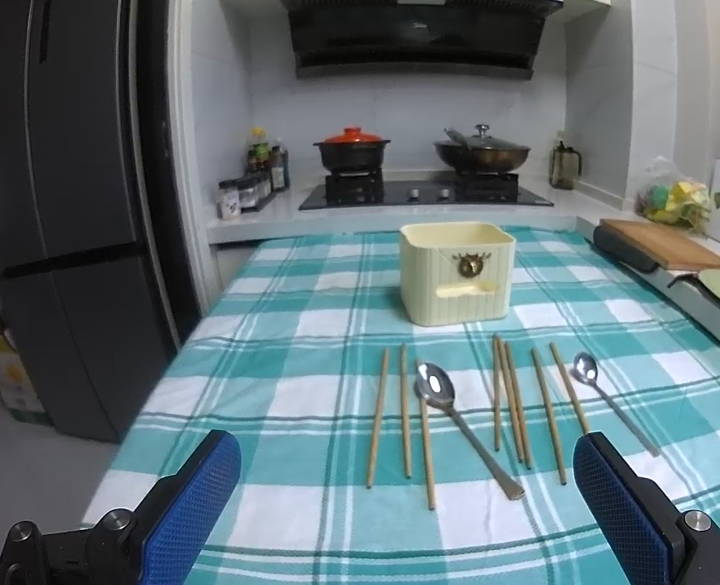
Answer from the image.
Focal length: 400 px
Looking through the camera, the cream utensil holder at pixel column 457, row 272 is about 549 mm away.
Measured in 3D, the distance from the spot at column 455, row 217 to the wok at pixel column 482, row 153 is 263 mm.
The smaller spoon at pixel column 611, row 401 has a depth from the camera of 388 mm.
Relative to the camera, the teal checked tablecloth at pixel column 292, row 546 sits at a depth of 267 mm.
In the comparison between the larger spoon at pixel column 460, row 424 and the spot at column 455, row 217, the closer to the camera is the larger spoon at pixel column 460, row 424.
